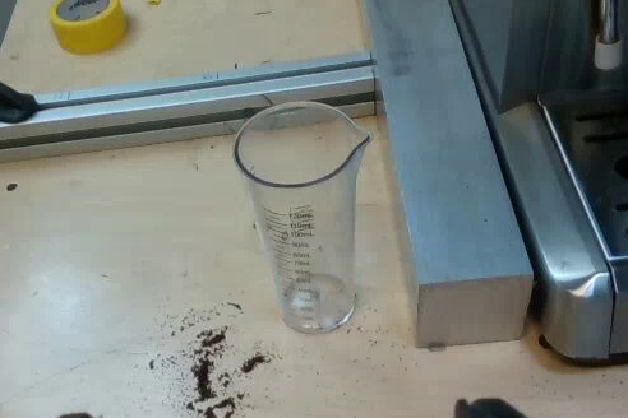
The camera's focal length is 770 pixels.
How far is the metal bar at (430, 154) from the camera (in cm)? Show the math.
True size ~ 5.1 cm
Edges: (392, 161), (492, 143)
Size in pixels = sqrt((492 - 392)**2 + (161 - 143)**2) = 102 px
Depth = focal length * true size / size in pixels = 770 * 5.1 / 102 = 38.5 cm
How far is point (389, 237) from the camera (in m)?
0.440
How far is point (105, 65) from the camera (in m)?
0.588
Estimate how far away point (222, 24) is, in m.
0.602
